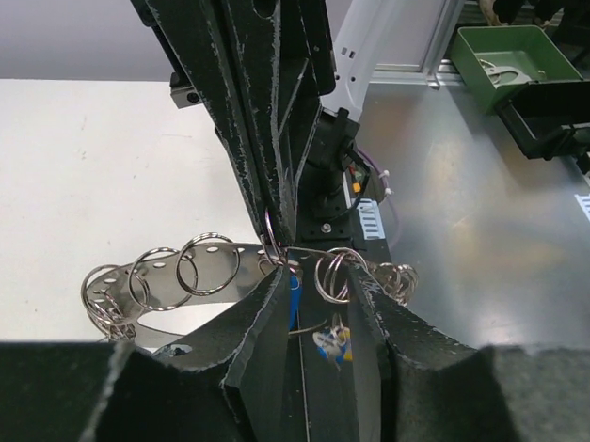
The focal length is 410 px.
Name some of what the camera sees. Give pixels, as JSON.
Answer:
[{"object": "blue-headed key", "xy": [295, 293]}]

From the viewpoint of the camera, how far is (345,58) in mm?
460

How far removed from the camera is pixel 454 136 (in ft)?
2.276

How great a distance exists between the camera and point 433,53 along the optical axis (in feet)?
2.467

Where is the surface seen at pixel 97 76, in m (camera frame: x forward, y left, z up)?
(0.753, 0.352, 0.258)

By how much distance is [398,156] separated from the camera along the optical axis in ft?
2.163

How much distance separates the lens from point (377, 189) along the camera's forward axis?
0.613m

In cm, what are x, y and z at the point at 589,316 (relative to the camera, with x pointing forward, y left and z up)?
(51.0, -39.2, -12.7)

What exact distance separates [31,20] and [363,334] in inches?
31.47

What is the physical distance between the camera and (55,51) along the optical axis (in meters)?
0.712

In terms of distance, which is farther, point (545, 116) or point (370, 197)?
point (545, 116)

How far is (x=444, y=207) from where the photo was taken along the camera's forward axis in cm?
60.3

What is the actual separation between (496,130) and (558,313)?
0.348 m

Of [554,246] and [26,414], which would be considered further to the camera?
[554,246]

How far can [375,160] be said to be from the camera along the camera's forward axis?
0.650m

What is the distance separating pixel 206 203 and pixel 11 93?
39.2 cm

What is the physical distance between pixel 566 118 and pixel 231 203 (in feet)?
2.073

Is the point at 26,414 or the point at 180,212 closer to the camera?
the point at 26,414
